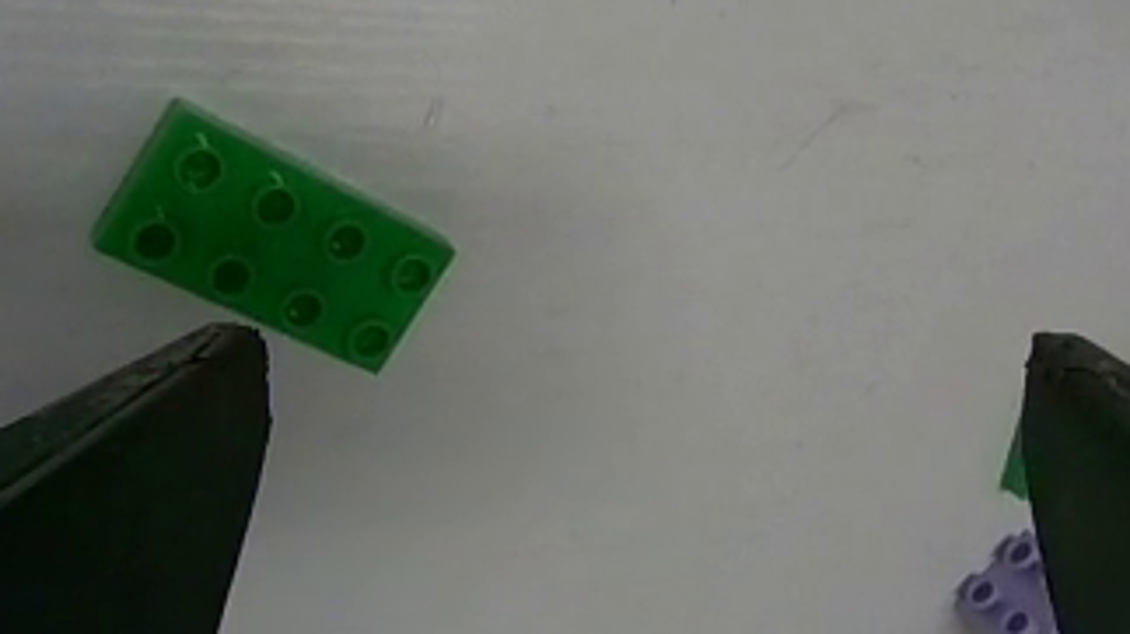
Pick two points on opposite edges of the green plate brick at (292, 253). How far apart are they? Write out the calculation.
Physical span ≈ 6.4 cm
Edge pixels: (132, 170), (415, 317)
Span in pixels = √((415 − 132)² + (317 − 170)²) = 319 px
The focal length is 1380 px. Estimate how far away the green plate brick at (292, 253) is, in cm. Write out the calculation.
Depth = focal length × physical span ÷ span in pixels = 1380 × 6.4 ÷ 319 = 27.7 cm
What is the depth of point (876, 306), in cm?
35.4
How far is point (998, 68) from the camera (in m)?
0.346
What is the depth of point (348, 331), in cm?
28.1
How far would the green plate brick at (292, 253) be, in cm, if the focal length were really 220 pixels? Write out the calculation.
Depth = focal length × physical span ÷ span in pixels = 220 × 6.4 ÷ 319 = 4.4 cm
